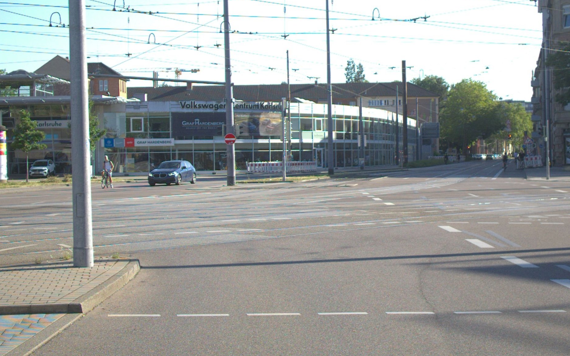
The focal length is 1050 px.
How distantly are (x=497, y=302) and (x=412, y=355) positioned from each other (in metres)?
3.58

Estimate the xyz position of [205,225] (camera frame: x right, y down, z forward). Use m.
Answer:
(-1.80, 1.07, 23.78)

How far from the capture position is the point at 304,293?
1234cm

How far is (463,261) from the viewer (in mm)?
16324

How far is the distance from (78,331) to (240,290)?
3.40 metres

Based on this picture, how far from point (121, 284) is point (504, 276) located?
541 cm

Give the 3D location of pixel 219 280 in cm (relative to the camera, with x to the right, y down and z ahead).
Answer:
(-84, 130, 1350)

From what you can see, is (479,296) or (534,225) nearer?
(479,296)

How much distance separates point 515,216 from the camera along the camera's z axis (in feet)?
84.2

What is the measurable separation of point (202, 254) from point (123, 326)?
6.99 m

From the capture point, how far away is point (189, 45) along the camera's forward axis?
3561cm

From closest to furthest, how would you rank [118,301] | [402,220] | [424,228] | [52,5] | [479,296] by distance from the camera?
[118,301] < [479,296] < [424,228] < [402,220] < [52,5]

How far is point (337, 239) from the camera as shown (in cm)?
1941

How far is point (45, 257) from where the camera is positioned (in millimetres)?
16393

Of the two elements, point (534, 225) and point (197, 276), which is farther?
point (534, 225)

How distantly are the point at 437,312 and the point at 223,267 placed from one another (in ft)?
15.6

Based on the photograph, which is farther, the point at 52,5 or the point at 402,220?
the point at 52,5

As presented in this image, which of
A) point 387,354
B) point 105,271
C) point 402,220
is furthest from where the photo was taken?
point 402,220

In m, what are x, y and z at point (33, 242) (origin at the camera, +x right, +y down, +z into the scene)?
(-4.63, 1.18, 19.34)

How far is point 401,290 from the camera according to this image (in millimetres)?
12727

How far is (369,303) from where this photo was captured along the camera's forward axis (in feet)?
37.8

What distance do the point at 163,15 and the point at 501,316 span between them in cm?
1862

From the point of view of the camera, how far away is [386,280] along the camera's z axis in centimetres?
1375
